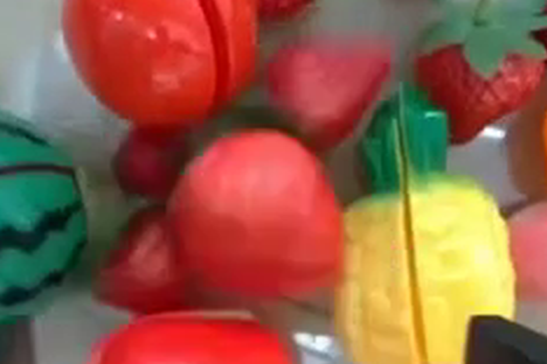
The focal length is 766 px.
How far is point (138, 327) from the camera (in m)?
0.202
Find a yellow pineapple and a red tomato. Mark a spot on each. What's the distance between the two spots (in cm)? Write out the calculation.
Yellow pineapple: at (423, 269), depth ≈ 19.0 cm
Red tomato: at (164, 25), depth ≈ 19.2 cm
Offset across the image ≈ 8.9 cm
Depth offset = 19.2 - 19.0 = 0.2 cm
Total distance = sqrt(offset across the image^2 + depth offset^2) = sqrt(8.9^2 + 0.2^2) = 8.9 cm
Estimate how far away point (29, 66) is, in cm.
25.0
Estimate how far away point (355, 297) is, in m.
0.195
